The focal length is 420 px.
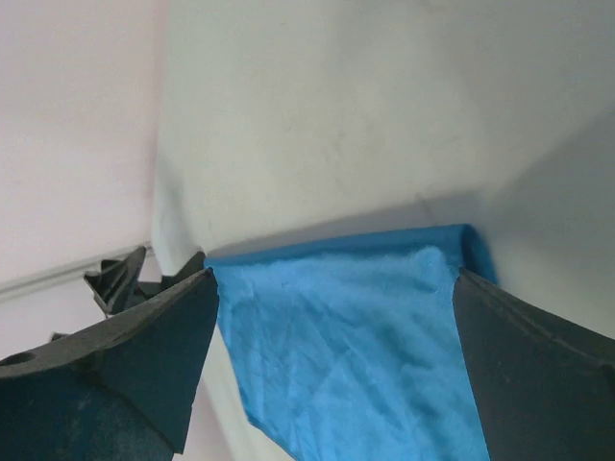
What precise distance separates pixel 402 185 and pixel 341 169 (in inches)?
1.93

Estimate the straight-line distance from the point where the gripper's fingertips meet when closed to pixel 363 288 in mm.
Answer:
98

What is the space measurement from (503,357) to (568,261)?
52 millimetres

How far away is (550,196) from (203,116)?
1.143 ft

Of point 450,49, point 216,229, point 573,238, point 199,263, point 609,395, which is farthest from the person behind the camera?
point 199,263

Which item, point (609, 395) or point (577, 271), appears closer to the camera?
point (609, 395)

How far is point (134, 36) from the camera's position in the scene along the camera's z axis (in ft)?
1.404

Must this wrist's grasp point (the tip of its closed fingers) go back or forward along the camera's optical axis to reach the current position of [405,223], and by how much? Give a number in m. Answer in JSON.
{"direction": "forward", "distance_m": 0.048}

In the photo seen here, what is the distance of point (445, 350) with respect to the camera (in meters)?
0.197

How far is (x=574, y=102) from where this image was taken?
11.6 cm

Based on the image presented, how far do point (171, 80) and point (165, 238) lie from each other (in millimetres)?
398

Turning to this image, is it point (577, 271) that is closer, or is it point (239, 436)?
point (577, 271)

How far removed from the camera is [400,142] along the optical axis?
185mm

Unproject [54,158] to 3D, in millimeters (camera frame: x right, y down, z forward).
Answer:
(-323, -92, 553)

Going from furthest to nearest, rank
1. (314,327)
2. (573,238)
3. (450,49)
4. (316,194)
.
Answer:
(314,327) → (316,194) → (450,49) → (573,238)

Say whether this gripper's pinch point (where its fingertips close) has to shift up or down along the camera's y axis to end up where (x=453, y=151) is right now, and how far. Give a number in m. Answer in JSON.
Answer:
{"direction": "up", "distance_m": 0.048}

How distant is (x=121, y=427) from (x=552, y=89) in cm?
14.3

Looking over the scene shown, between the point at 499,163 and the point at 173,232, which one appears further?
the point at 173,232

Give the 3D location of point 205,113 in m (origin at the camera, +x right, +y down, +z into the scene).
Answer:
(-0.097, -0.112, 0.405)

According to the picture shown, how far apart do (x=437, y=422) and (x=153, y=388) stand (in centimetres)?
17.1

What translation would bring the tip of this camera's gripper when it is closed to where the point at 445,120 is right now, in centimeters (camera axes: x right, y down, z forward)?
(4.5, -6.0, 1.0)

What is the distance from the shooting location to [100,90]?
47.7 centimetres

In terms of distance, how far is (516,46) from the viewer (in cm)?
12.7

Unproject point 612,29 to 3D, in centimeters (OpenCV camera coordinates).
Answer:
(8.1, -5.4, 10.3)

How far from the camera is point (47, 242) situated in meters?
0.773

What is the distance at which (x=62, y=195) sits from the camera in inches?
25.28

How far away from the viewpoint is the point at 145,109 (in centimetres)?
53.8
